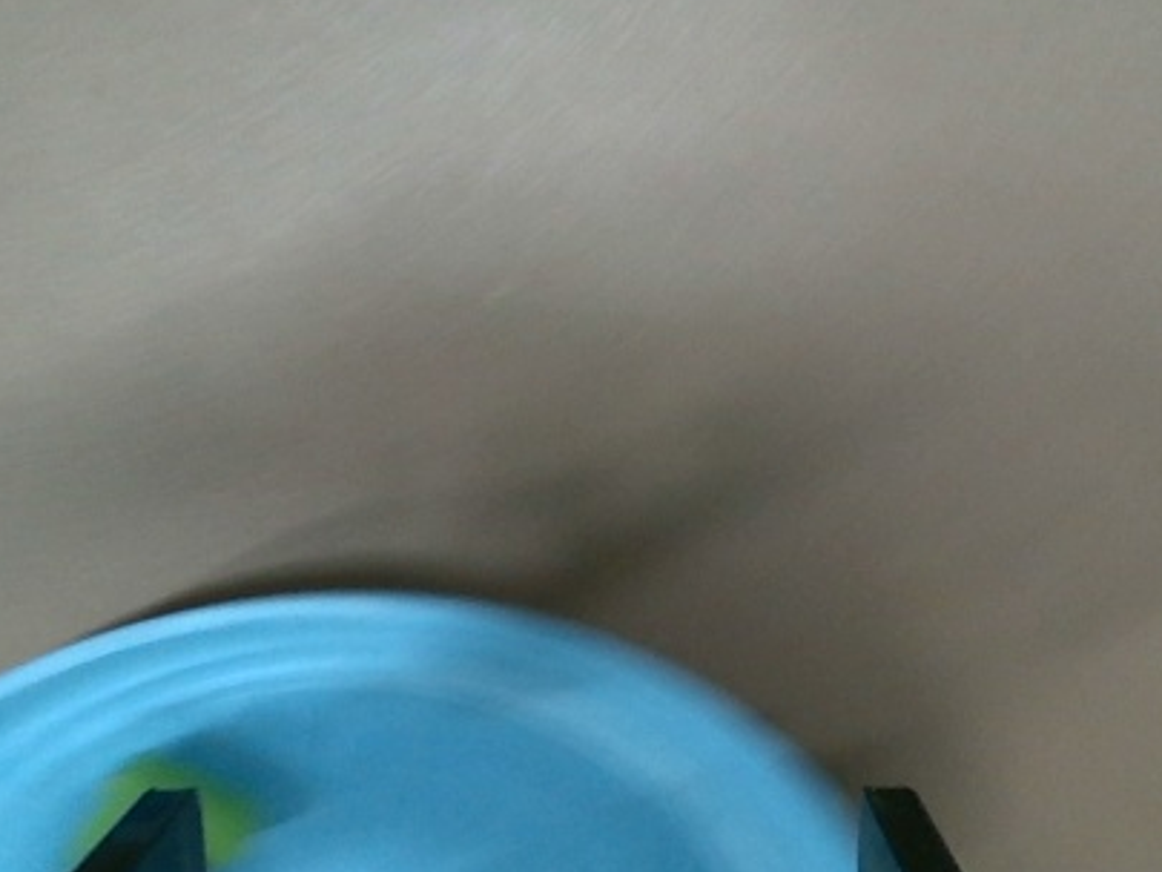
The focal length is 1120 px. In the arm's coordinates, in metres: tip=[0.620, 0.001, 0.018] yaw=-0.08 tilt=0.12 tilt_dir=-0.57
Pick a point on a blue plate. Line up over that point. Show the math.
Blue plate: at (512, 807)
Spot straight below the gripper: (529, 747)
Offset right in the image ≈ -0.003 m
Offset up in the image ≈ -0.012 m
Image right, in the arm's axes = (cos(yaw), sin(yaw)) = (cos(-0.08), sin(-0.08)) = (0.997, -0.080)
Image up, in the arm's axes = (-sin(yaw), cos(yaw)) = (0.080, 0.997)
Move = offset right × image right + offset up × image up = -0.003 × (0.997, -0.080) + (-0.012) × (0.080, 0.997) = (-0.004, -0.012) m
Goal = tip + move = (0.620, 0.001) + (-0.004, -0.012) = (0.616, -0.011) m
Length of the move = √((-0.004)² + (-0.012)²) = 0.013 m
Lined up before moving (within 0.02 m)? 0.013 < 0.02, so yes
